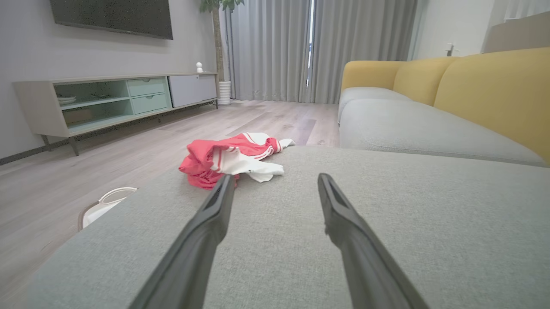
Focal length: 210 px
Query: The spot at (x=247, y=282) is how far from the camera? Report lengths in feet. Format: JSON
Result: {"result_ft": 0.7}
Query: The spot at (x=243, y=171) is how far from the camera? Report lengths in feet. Format: JSON
Result: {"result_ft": 1.1}
Query: The spot at (x=314, y=88) is how far from the camera? Report lengths in feet. Format: JSON
Result: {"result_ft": 11.9}
Query: The spot at (x=356, y=37) is how far from the camera? Report lengths in feet. Format: JSON
Result: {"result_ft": 10.5}
Query: The spot at (x=359, y=13) is how far from the camera? Report lengths in feet. Format: JSON
Result: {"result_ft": 10.1}
Query: The spot at (x=484, y=14) is how far from the camera? Report lengths in feet. Format: JSON
Result: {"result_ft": 4.6}
Query: distance camera the spot at (x=53, y=281)
Report lengths in feet. Format: JSON
Result: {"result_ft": 0.7}
